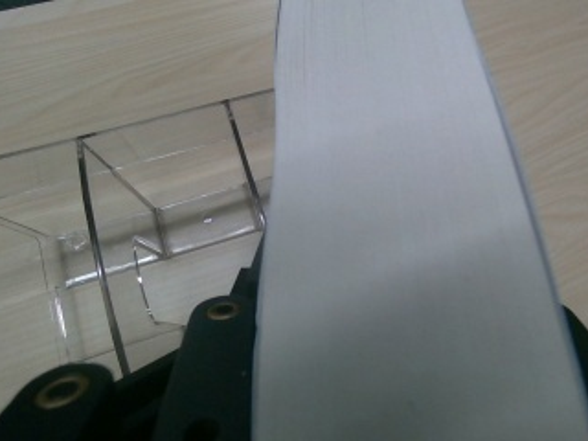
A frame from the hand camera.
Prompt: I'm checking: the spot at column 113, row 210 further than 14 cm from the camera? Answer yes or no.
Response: yes

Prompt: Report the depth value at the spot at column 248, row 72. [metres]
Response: The depth is 0.374 m.

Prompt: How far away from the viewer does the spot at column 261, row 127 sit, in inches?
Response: Somewhere near 10.1 in.

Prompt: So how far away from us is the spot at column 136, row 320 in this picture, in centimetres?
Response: Estimated at 21.6 cm.

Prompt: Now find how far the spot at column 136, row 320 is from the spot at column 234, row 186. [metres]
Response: It's about 0.154 m.

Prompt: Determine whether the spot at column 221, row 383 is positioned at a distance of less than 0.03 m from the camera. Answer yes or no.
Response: no

